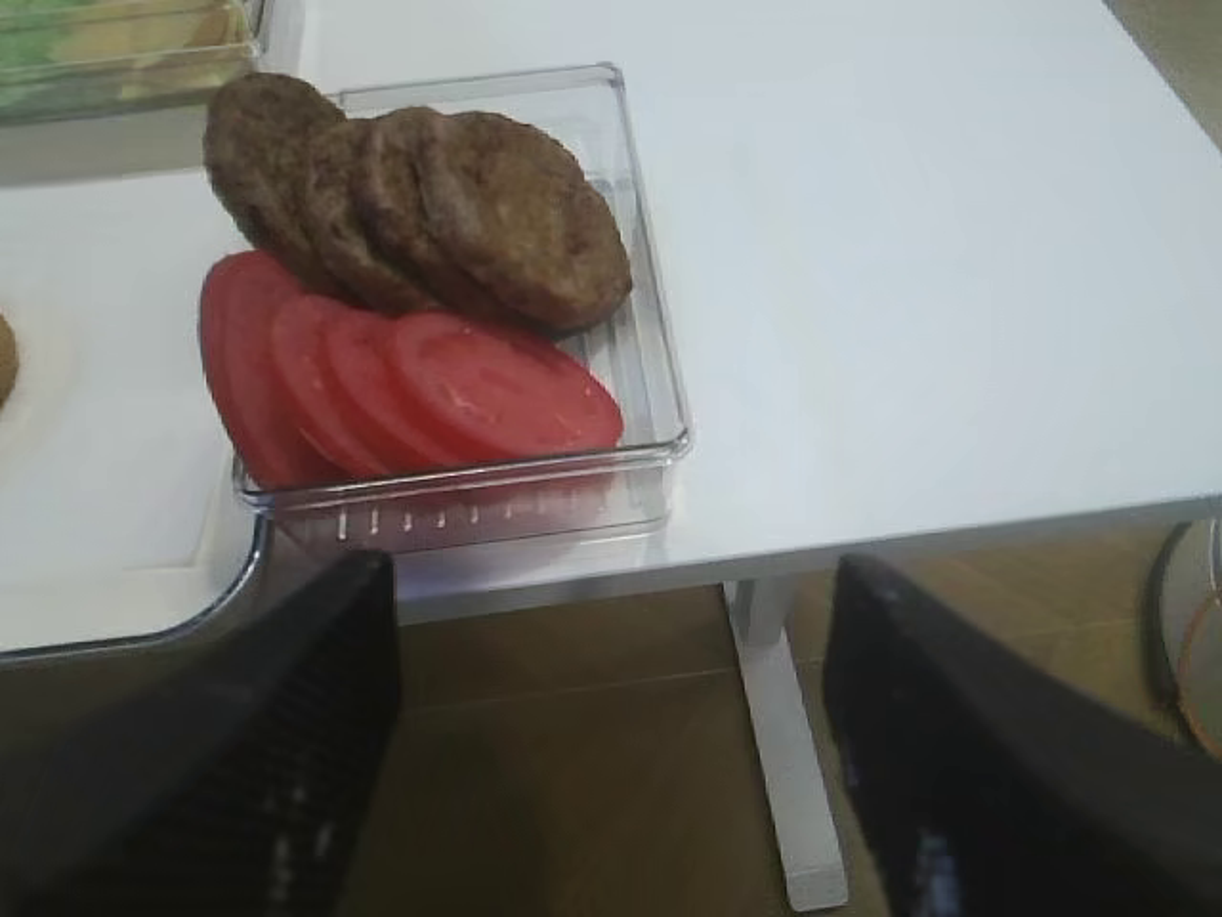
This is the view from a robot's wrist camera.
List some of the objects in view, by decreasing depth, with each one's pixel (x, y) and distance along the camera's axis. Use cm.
clear plastic tray: [104, 56], 39.6 cm
brown meat patty: [8, 344], 34.9 cm
brown meat patty: [505, 199], 32.9 cm
brown meat patty: [258, 130], 31.7 cm
white tray: [121, 518], 31.5 cm
brown meat patty: [384, 188], 31.2 cm
brown meat patty: [325, 201], 31.1 cm
clear plastic tray: [625, 488], 30.8 cm
red tomato slice: [484, 390], 29.4 cm
red tomato slice: [359, 377], 27.5 cm
red tomato slice: [241, 293], 27.1 cm
red tomato slice: [312, 402], 26.6 cm

